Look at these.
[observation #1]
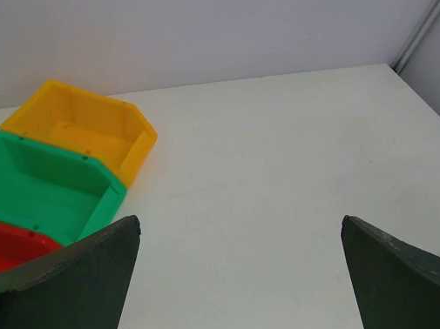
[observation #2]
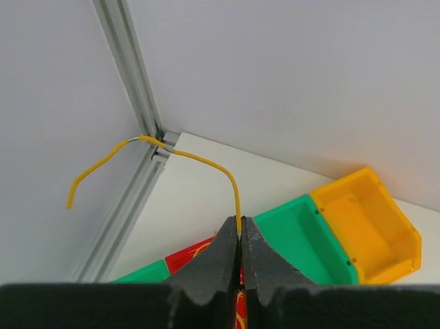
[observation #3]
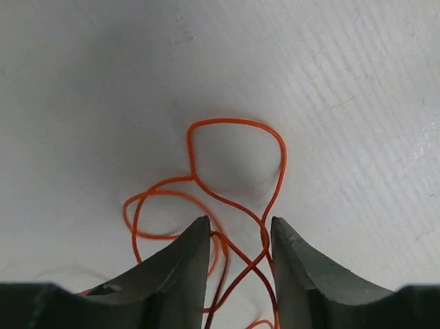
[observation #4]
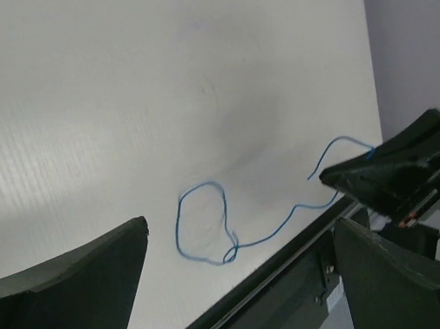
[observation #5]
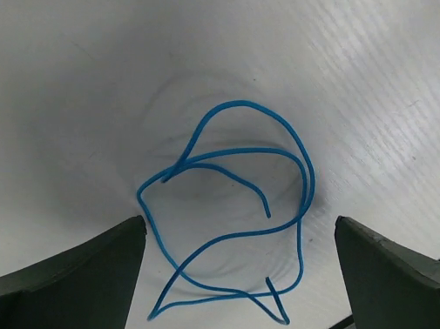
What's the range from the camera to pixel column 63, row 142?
approx. 5.2in

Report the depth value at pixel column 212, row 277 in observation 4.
approx. 15.0in

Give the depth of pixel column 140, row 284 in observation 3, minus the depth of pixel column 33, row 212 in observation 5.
-2.8in

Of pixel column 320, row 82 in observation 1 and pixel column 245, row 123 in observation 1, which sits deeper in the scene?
pixel column 320, row 82 in observation 1

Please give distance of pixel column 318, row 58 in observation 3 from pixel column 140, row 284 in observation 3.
approx. 3.8in

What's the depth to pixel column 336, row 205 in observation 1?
approx. 23.0in

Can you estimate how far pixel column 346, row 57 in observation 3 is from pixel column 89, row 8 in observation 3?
approx. 3.5in

